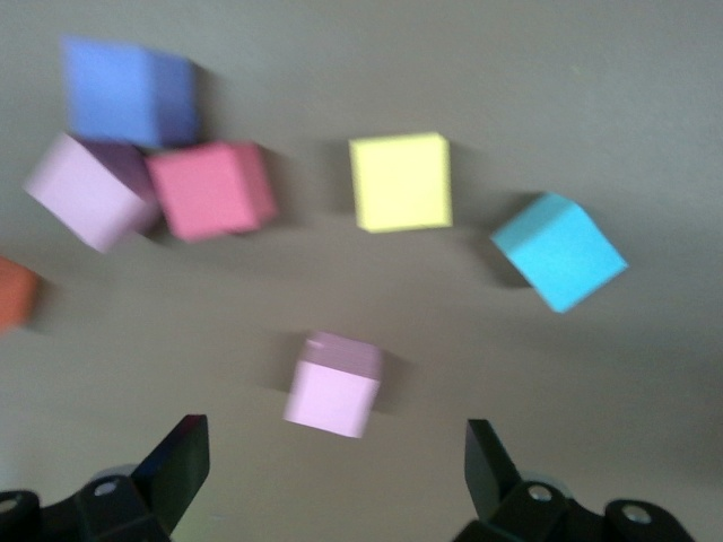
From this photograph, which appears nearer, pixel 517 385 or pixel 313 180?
pixel 313 180

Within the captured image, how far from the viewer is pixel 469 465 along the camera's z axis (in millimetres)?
146

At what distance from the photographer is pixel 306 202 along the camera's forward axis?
373 mm

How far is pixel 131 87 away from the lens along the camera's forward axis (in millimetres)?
295

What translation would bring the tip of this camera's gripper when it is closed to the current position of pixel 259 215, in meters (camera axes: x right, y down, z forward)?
(-0.070, -0.109, 0.170)

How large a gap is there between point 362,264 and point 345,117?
12.3 cm

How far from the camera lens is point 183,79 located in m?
0.334

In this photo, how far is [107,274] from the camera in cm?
40.9

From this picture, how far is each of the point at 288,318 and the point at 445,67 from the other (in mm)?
252

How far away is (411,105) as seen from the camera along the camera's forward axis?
342 millimetres

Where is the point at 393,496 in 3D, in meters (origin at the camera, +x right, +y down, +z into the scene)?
(0.031, 0.238, 0.470)

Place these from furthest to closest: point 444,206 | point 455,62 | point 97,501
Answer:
point 455,62 → point 444,206 → point 97,501

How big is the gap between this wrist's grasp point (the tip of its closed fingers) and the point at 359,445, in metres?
0.309

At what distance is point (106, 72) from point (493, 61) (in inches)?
10.80

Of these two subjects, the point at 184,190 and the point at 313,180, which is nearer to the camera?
the point at 184,190

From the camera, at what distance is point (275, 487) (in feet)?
1.566

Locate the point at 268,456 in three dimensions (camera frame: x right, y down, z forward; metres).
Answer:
(-0.103, 0.193, 0.465)

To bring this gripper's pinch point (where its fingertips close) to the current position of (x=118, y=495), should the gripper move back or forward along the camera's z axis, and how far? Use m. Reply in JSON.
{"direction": "back", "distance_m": 0.063}

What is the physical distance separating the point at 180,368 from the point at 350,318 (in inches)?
7.18

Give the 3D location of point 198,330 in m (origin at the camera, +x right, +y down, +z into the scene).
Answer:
(-0.161, 0.052, 0.421)

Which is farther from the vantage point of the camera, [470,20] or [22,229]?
[22,229]

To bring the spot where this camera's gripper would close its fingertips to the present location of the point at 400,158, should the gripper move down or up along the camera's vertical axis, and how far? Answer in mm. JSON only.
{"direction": "up", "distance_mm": 141}

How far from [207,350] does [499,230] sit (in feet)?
0.971

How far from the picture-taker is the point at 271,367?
0.428m

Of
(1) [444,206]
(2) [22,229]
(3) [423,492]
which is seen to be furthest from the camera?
(3) [423,492]

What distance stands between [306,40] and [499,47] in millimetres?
146

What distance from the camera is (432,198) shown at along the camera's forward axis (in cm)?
30.1
